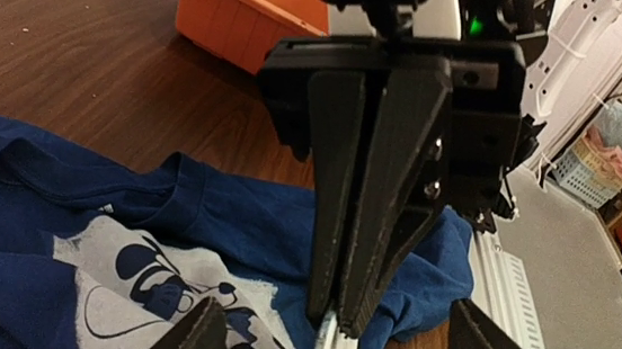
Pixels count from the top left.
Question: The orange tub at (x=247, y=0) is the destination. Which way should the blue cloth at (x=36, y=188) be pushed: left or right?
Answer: Right.

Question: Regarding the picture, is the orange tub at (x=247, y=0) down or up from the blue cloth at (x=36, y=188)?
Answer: Up.

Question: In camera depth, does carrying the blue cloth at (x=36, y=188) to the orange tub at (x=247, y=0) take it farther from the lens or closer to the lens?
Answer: Farther.

